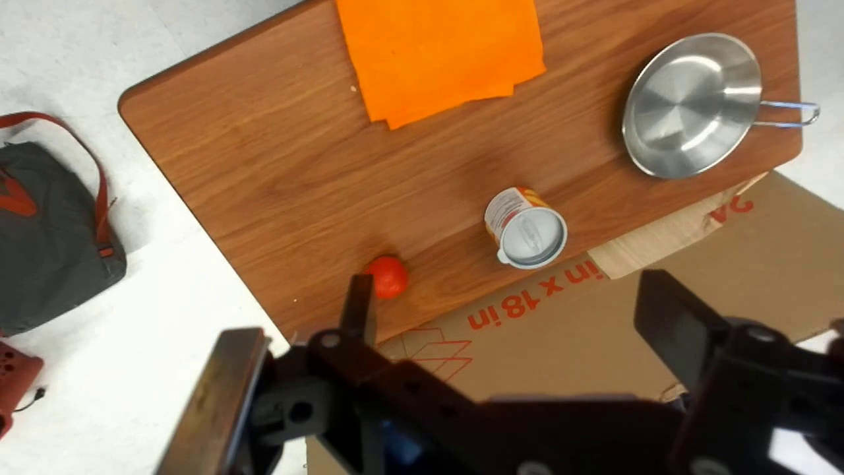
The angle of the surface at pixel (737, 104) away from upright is 62 degrees.
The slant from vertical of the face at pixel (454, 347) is 15 degrees.
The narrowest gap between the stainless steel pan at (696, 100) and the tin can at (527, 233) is 4.0 inches.
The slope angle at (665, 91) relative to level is 1 degree.
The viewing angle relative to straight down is 28 degrees.
